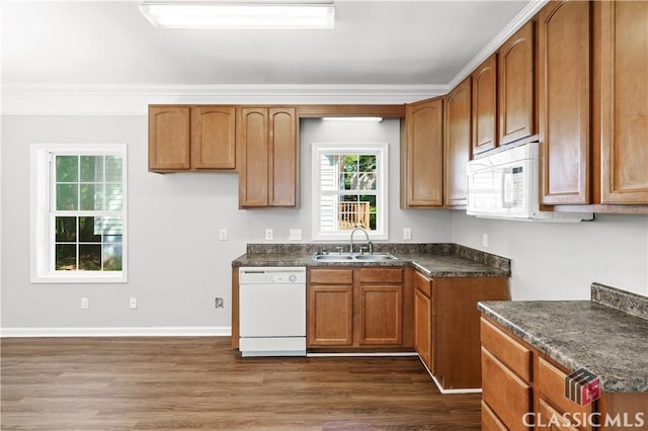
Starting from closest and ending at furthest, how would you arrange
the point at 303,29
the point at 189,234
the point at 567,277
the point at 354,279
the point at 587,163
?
the point at 587,163
the point at 567,277
the point at 303,29
the point at 354,279
the point at 189,234

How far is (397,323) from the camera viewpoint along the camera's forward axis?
3.65 m

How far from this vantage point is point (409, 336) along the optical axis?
365cm

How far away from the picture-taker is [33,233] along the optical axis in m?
4.29

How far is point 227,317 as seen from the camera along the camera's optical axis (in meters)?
4.32

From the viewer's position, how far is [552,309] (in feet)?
6.54

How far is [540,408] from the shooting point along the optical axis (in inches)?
61.7

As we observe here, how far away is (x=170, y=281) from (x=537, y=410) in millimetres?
3653

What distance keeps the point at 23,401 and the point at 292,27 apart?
317cm

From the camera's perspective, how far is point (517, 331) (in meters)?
1.71

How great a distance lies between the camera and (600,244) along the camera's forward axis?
6.83 ft

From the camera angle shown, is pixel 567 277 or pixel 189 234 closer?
pixel 567 277

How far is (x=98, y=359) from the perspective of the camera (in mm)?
3623

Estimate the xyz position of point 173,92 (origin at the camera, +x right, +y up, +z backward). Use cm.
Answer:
(-154, 126, -418)

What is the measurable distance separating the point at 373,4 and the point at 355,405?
261 cm

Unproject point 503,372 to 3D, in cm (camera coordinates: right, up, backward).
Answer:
(81, -71, -184)

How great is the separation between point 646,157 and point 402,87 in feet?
9.70

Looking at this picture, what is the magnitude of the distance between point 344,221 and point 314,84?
144cm

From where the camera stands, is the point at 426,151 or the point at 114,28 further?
the point at 426,151

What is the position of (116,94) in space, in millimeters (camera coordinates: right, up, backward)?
(-2138, 1249, -4219)

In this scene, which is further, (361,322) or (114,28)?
(361,322)

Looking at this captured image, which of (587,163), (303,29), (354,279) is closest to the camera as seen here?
(587,163)

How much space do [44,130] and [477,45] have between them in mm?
4288
